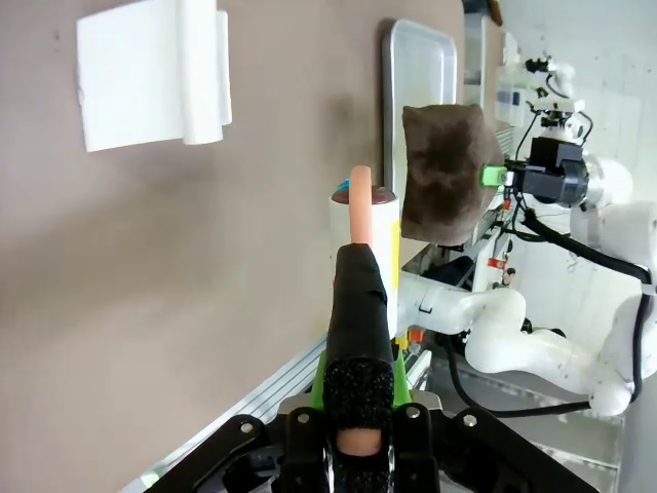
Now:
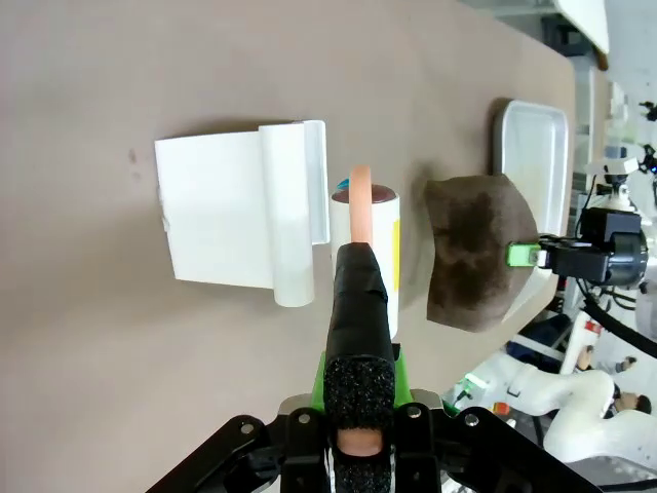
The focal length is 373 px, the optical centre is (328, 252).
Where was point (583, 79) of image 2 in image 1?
[475, 32]
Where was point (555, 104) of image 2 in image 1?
[443, 30]
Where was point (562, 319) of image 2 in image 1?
[464, 259]
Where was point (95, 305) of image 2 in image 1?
[11, 183]
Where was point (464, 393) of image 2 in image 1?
hidden
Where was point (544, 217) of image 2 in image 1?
hidden
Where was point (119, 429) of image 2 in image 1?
[35, 334]
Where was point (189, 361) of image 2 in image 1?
[101, 246]
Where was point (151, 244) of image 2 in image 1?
[66, 119]
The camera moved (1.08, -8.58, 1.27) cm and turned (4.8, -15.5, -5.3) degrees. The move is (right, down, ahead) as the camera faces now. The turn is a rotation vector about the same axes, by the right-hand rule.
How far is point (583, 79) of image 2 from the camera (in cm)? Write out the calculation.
Same point in image 1: (475, 32)
Lens distortion: too large to triangulate
Depth ≈ 133.1 cm
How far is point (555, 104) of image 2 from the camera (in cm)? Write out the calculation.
Same point in image 1: (443, 30)
Lens distortion: too large to triangulate
Depth ≈ 61.0 cm
